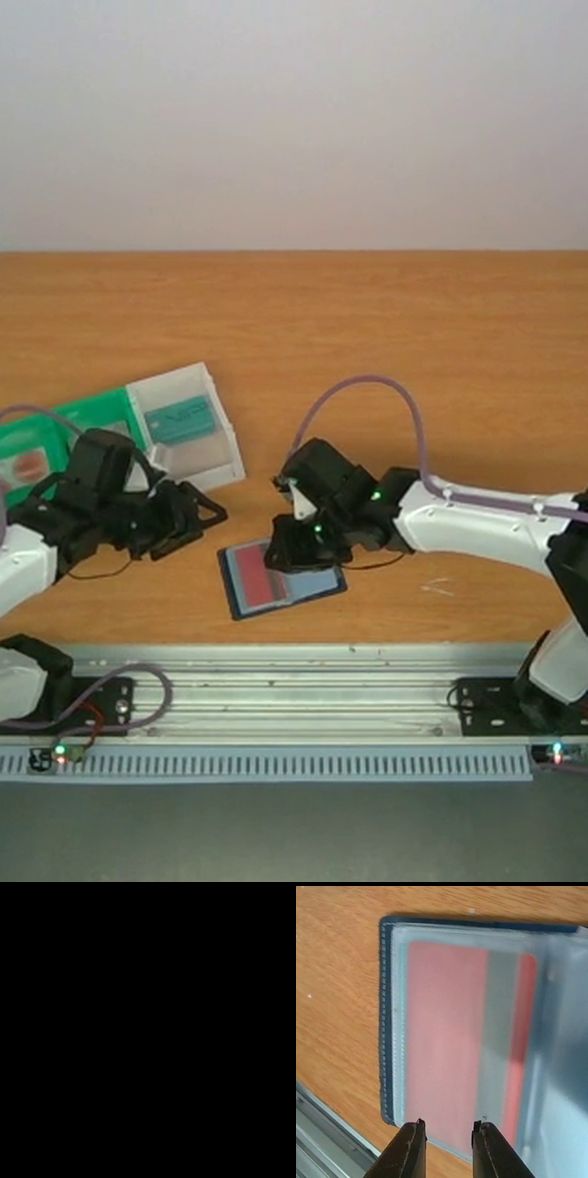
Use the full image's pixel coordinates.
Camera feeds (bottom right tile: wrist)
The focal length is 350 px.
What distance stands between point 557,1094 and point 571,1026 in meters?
0.02

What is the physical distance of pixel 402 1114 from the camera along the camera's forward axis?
0.548ft

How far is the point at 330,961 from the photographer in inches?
7.24

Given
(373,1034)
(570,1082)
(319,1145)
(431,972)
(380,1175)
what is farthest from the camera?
(319,1145)

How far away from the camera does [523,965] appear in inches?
4.38

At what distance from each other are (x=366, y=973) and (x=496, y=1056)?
81 mm

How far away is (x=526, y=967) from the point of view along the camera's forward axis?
4.37 inches

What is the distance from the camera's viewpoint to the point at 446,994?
13.2 cm

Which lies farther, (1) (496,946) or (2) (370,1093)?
(2) (370,1093)

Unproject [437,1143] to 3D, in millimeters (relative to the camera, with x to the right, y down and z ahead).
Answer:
(-2, 50, 156)

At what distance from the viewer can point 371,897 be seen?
155 millimetres

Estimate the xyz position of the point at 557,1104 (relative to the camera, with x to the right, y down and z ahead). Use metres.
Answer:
(0.038, 0.024, 0.115)

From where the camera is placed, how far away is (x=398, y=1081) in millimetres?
163

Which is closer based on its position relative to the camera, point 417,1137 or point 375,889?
point 417,1137

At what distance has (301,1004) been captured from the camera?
0.21 m

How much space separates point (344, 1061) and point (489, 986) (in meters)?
0.11

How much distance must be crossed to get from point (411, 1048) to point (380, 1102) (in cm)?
4.7
